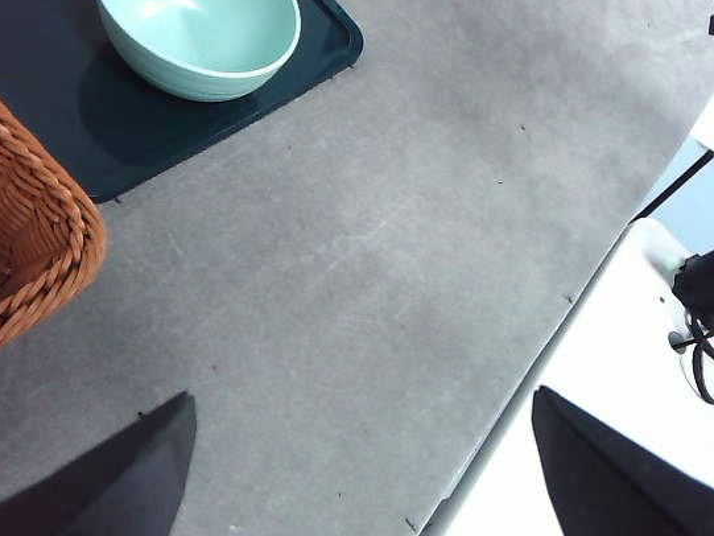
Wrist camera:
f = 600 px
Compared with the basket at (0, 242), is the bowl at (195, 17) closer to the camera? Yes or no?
No.

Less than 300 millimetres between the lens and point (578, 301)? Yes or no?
No.

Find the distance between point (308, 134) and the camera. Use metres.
Approximately 0.424 metres.

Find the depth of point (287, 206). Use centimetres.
Approximately 39.1 centimetres.

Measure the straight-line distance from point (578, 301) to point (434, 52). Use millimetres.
Approximately 244 millimetres.

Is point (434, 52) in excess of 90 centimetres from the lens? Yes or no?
No.

